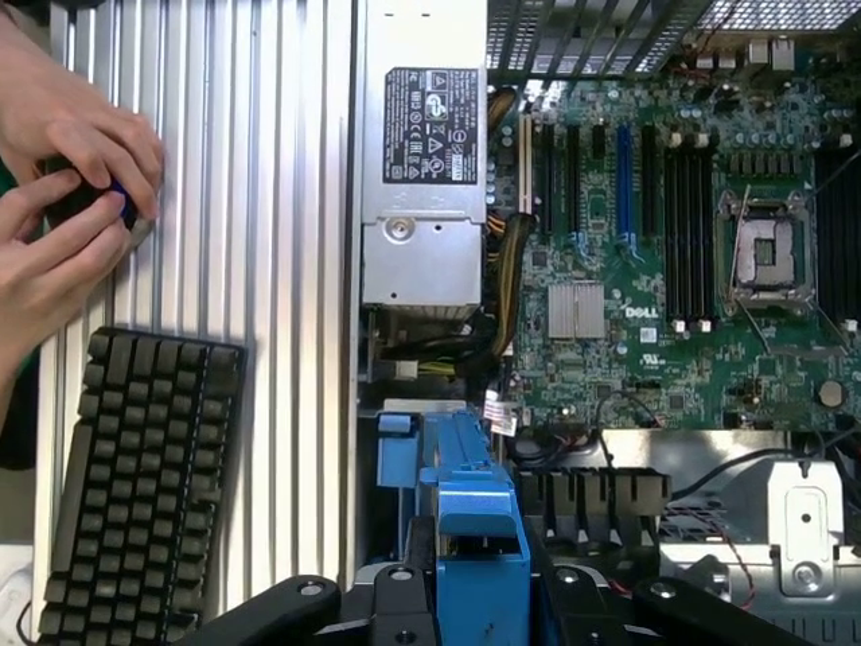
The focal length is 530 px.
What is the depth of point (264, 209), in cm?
45.0
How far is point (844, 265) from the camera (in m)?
0.417
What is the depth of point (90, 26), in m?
0.458
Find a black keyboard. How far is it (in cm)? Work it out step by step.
Location: (159, 400)
Edge pixels: (64, 481), (216, 509)
Span in pixels = sqrt((216 - 64)**2 + (509 - 481)**2) = 155 px
True span ~ 11.9 cm
Depth = focal length * true span / span in pixels = 530 * 11.9 / 155 = 40.7 cm
